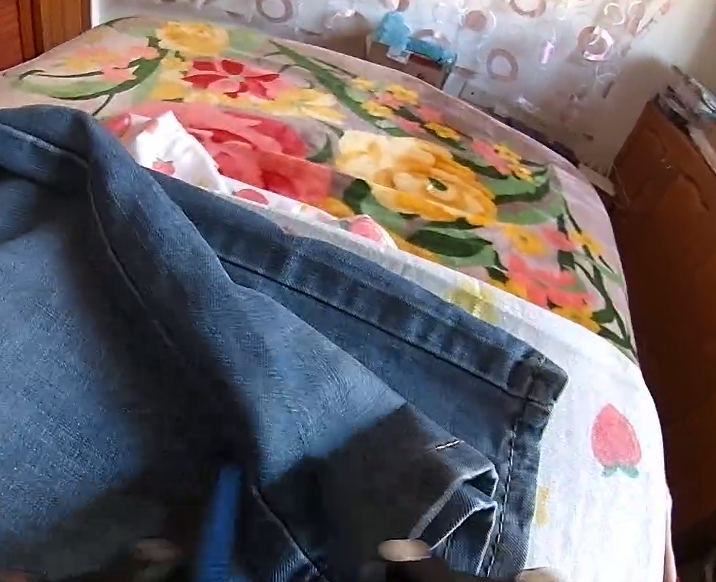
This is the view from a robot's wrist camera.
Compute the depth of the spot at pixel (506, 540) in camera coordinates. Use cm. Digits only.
14.7
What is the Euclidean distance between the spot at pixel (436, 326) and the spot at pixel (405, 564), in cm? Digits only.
13.5
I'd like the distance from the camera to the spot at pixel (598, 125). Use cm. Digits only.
163.8
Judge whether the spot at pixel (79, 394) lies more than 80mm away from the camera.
yes
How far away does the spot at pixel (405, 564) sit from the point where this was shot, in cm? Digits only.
7.5
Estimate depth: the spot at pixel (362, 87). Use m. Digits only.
0.965
